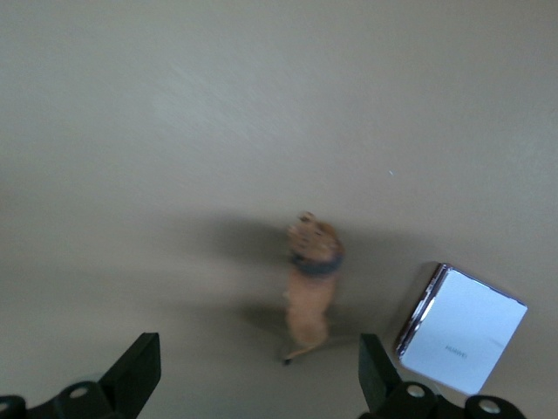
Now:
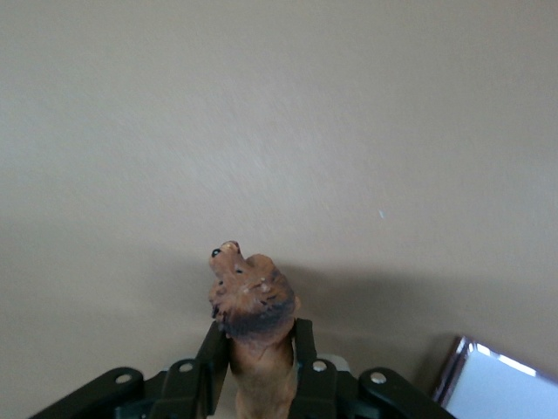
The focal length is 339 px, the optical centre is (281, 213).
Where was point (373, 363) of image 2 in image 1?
[378, 283]
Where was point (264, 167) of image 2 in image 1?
[302, 132]
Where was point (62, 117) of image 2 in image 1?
[127, 82]
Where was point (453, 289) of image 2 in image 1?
[440, 229]
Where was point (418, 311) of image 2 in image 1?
[413, 245]
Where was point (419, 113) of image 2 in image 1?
[426, 93]
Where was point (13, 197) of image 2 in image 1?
[87, 151]
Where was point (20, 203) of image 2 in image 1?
[94, 157]
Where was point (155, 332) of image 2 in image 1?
[212, 261]
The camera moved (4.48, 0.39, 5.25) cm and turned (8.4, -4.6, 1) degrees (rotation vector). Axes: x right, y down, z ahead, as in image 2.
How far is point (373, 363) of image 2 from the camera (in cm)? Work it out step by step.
Match in image 1: (378, 283)
Lens distortion: small
Without the rotation = (378, 283) rotated by (-8.4, 4.6, -1) degrees = (415, 338)
Disparity in x = 415 − 373 = 42 px
Pixels from centre = 415 − 281 = 134 px
Depth = (focal length × move right − pixels from centre × move ahead) / disparity = (339 × 4.48 − 134 × 5.25) / 42 = (1518.72 − 703.5) / 42 = 815.22 / 42 = 19.4 cm
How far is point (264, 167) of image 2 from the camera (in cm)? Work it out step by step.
Match in image 1: (302, 132)
Lens distortion: small
Without the rotation = (302, 132) rotated by (-8.4, 4.6, -1) degrees = (328, 182)
Disparity in x = 328 − 264 = 64 px
Pixels from centre = 328 − 281 = 47 px
Depth = (focal length × move right − pixels from centre × move ahead) / disparity = (339 × 4.48 − 47 × 5.25) / 64 = (1518.72 − 246.75) / 64 = 1271.97 / 64 = 19.9 cm
